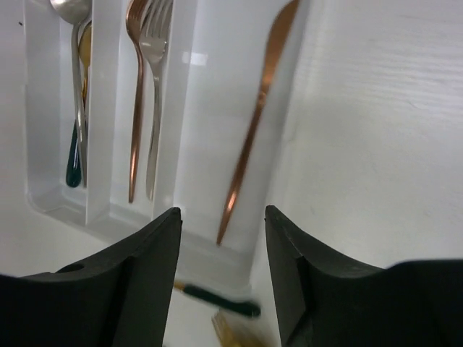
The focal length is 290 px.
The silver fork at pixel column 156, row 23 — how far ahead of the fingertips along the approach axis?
17.6 centimetres.
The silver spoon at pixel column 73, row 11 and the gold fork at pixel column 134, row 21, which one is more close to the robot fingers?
The gold fork.
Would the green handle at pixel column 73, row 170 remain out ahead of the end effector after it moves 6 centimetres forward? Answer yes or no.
Yes.
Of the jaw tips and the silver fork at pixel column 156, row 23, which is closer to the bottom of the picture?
The jaw tips.
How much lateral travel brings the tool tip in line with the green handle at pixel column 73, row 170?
17.3 centimetres left.
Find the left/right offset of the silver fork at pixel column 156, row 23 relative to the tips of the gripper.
6.0 centimetres left.
